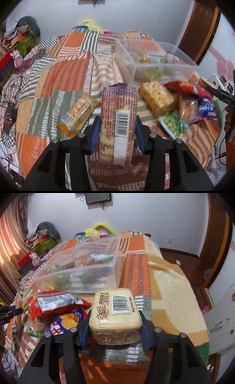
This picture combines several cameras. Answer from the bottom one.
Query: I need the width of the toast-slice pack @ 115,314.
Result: 5.5 cm
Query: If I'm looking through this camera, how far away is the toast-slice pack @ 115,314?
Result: 9.6 cm
